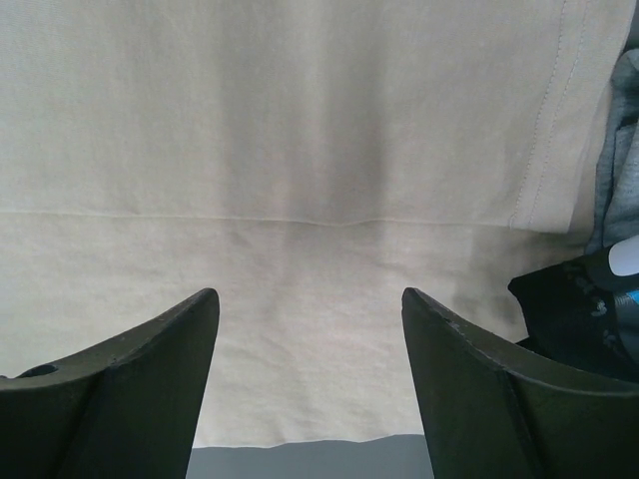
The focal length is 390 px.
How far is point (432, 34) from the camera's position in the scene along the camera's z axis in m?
0.153

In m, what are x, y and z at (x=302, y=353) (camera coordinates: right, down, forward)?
(-0.010, 0.063, 0.220)

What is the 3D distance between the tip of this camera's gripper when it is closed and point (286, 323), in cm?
6.9

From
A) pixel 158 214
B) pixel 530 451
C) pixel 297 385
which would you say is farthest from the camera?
pixel 297 385

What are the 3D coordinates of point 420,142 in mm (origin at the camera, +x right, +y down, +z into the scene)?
(44, -44, 170)

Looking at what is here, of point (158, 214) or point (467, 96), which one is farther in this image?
point (158, 214)

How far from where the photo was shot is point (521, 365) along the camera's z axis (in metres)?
0.077

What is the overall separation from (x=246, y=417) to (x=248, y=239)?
0.122 m

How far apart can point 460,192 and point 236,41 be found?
116 mm

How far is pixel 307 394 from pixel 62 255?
0.154 m

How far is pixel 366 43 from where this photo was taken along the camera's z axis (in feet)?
0.508

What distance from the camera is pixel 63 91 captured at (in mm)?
164

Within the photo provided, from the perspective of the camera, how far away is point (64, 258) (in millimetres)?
198

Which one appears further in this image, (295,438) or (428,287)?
(295,438)

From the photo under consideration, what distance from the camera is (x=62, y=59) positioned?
15.9cm

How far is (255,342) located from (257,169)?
0.322ft

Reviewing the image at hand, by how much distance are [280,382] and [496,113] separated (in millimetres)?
181

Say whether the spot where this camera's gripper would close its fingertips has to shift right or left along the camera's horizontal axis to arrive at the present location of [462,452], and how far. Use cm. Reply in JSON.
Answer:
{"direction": "right", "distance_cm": 3.7}

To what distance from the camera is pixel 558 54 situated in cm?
15.4

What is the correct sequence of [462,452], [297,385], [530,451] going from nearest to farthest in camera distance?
[530,451] < [462,452] < [297,385]

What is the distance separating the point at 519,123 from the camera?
6.50 inches

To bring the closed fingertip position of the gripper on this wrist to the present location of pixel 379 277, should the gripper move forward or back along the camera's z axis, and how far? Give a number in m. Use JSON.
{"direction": "forward", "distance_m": 0.050}

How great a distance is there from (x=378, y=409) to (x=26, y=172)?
226 millimetres

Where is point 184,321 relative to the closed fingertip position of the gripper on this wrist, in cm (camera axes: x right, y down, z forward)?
(-3.4, 0.2, -4.0)

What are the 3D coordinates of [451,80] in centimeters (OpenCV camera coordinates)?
(5.4, -6.7, 16.0)

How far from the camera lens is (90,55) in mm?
158

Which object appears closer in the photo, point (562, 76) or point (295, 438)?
point (562, 76)
